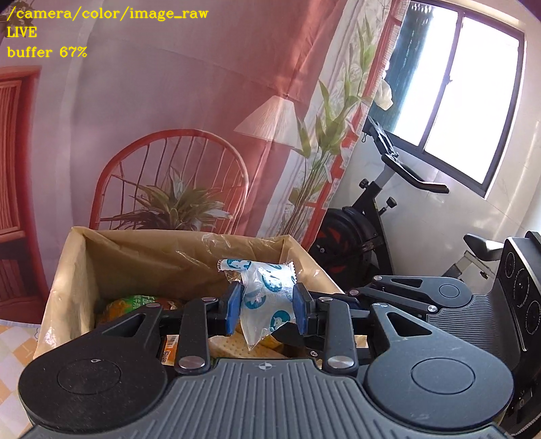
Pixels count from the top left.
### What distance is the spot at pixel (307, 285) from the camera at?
31.8 cm

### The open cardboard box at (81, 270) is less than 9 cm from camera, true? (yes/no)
no

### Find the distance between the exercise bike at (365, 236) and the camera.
119.2 cm

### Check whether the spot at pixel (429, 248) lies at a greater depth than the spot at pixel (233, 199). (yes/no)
yes

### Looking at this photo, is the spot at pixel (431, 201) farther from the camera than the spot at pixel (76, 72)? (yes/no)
yes

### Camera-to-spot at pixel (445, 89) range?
110.5 cm

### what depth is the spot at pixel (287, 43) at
47.8 cm

